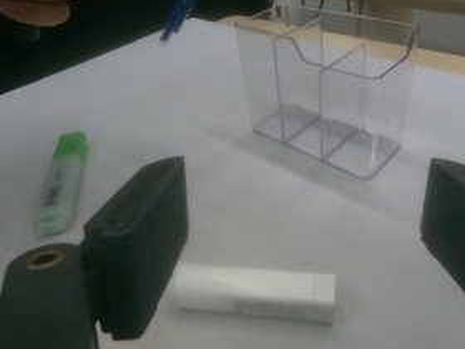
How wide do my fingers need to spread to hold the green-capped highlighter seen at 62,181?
My estimate is 0.029 m.

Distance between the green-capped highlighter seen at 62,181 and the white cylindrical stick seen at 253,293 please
I'd say 0.191 m.

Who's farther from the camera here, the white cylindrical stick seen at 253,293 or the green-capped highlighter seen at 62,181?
The green-capped highlighter, by depth.

